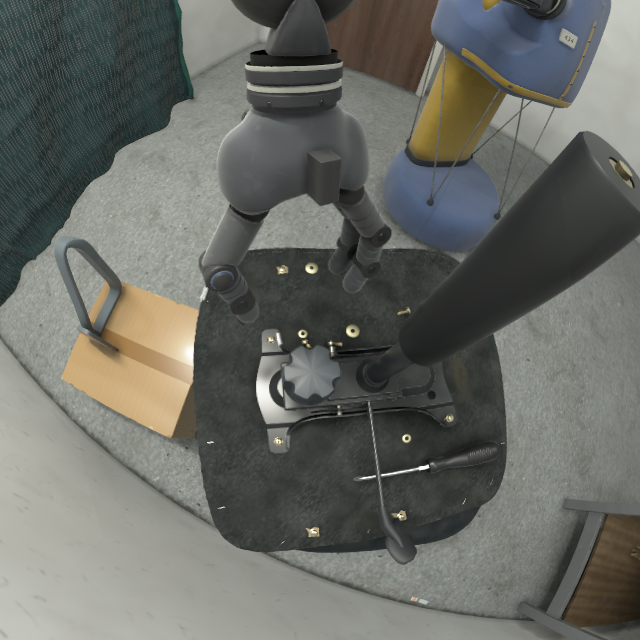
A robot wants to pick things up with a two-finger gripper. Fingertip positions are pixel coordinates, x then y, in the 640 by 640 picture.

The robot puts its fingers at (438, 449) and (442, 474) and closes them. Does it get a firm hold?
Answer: Yes

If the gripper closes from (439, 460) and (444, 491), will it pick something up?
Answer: No

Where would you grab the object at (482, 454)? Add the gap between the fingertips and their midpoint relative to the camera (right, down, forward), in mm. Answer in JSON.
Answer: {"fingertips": [[438, 448], [442, 474]], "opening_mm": 42, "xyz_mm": [188, 221, 443]}

